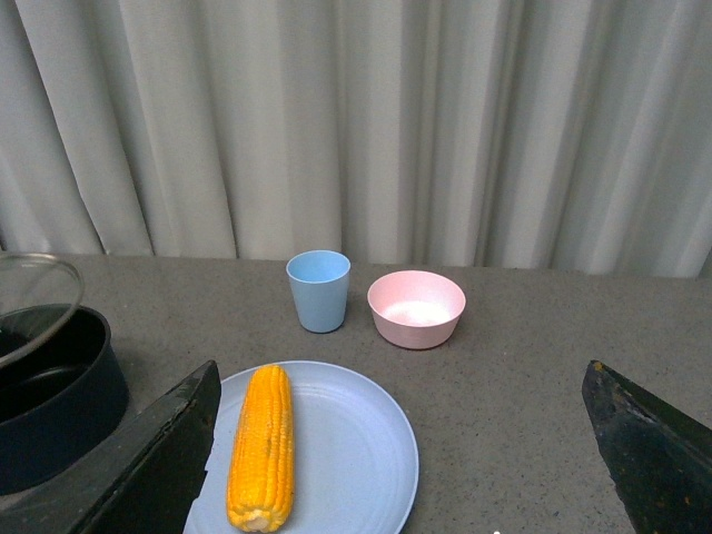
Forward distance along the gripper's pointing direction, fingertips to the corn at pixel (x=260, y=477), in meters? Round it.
Approximately 0.14 m.
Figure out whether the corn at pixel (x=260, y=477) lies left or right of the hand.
Should be left.
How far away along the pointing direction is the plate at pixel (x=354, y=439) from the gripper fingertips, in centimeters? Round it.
The plate at pixel (x=354, y=439): 20 cm.
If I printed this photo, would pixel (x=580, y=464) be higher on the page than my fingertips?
No.
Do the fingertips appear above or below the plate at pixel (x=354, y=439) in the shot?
The fingertips appear above the plate at pixel (x=354, y=439) in the shot.
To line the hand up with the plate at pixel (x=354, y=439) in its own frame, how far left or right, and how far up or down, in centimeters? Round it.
It's 1 cm to the left and 27 cm down in the gripper's frame.
